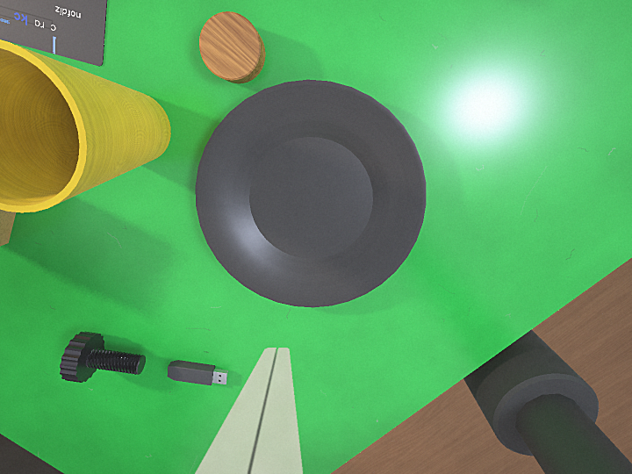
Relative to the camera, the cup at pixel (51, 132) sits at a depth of 0.20 meters.
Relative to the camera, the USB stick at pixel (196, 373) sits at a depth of 0.30 meters.
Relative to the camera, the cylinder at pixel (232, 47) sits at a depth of 0.21 meters.
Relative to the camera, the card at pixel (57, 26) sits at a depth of 0.23 meters.
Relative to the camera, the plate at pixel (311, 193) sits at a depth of 0.26 meters.
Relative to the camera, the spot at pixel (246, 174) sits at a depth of 0.25 meters.
